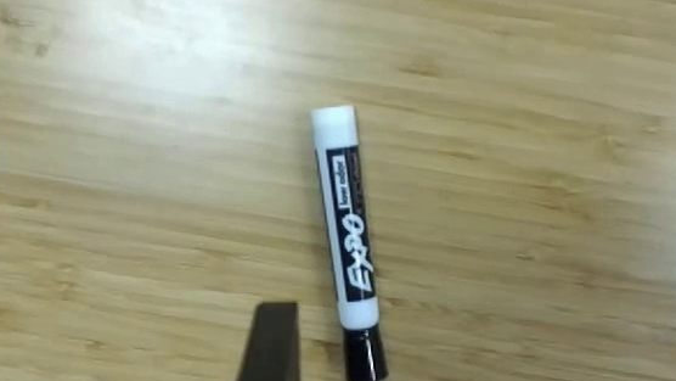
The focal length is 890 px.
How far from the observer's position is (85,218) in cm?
37.8

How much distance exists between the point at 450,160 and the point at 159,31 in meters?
0.130

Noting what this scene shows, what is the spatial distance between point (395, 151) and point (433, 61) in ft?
0.132

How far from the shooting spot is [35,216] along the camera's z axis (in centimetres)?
37.8

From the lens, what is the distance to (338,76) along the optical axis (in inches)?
14.62

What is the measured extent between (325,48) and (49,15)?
11.2 cm

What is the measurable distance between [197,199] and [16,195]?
2.94 inches

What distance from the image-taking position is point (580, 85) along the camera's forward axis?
14.60 inches

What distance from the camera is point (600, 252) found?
376mm

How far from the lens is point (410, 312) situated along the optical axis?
379 millimetres

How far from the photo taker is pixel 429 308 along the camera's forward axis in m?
0.379

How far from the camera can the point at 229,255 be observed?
0.378m

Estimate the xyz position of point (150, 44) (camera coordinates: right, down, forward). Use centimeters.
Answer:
(-7.6, -5.9, 37.1)

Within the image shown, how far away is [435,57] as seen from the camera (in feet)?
1.215

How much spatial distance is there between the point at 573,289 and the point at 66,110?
0.738 ft

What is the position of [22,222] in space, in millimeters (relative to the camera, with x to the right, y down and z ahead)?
(-131, 13, 378)

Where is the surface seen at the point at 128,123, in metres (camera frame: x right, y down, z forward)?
(-0.086, -0.027, 0.374)

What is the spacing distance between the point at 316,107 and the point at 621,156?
0.130m
